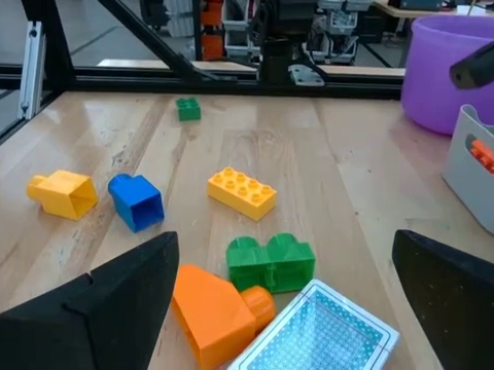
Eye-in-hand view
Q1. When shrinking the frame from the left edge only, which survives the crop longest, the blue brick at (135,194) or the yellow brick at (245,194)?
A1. the yellow brick

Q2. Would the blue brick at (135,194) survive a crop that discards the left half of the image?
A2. no

